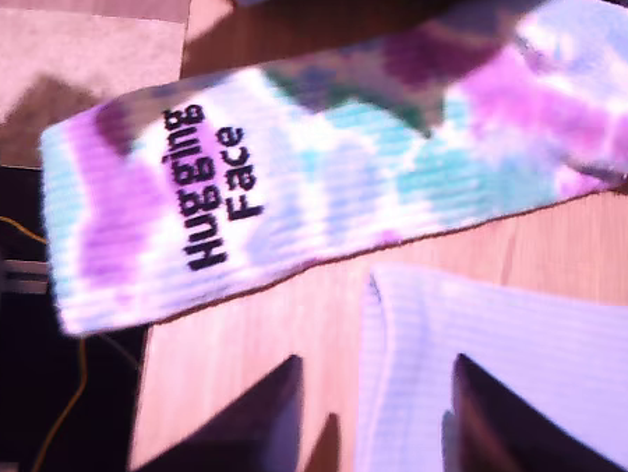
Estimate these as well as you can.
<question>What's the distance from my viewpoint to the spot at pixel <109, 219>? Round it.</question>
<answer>Approximately 8 in.</answer>
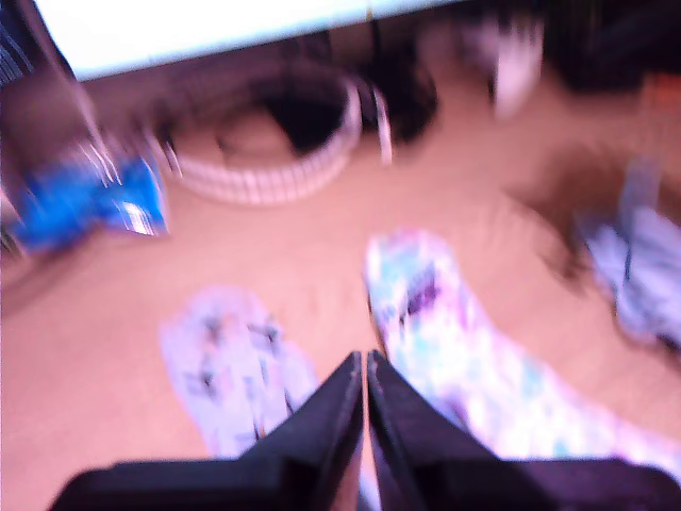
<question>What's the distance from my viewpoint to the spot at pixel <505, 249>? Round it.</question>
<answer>Approximately 16 in.</answer>
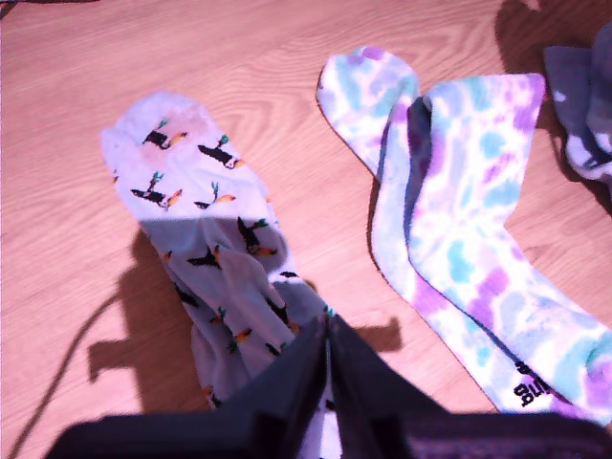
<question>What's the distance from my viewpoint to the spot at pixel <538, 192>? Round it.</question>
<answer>Approximately 13 in.</answer>
